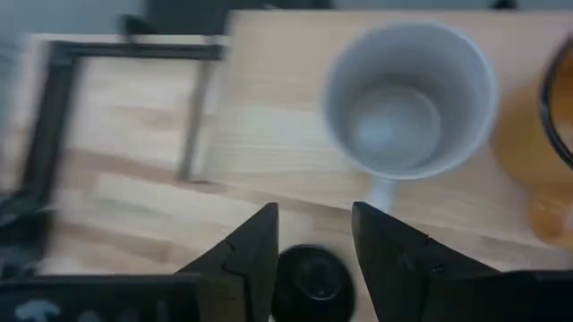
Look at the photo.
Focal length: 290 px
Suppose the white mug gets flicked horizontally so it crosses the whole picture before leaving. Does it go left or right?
left
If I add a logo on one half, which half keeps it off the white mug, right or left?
left
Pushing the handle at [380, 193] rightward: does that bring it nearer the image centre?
no
